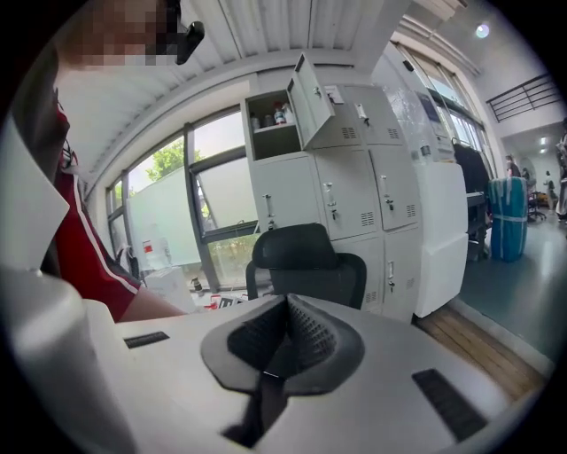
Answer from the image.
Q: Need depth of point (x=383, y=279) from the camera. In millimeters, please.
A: Approximately 637 millimeters.
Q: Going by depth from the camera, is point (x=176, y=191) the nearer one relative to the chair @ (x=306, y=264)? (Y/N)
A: N
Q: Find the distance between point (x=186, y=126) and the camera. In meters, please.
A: Looks like 1.276 meters.
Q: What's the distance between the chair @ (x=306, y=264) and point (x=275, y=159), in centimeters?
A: Best guess: 50.8 centimeters.
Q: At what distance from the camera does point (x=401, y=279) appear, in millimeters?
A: 631 millimeters from the camera.
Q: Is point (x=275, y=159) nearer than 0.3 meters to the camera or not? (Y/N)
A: N
